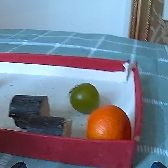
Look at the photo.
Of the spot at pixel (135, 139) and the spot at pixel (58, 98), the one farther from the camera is the spot at pixel (58, 98).
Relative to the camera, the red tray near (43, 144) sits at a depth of 0.175 m.
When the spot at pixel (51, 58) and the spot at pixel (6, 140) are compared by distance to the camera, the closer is the spot at pixel (6, 140).
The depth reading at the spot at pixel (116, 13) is 0.906 m.
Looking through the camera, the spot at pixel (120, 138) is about 0.175 m away.
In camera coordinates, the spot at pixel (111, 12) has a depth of 0.904 m.
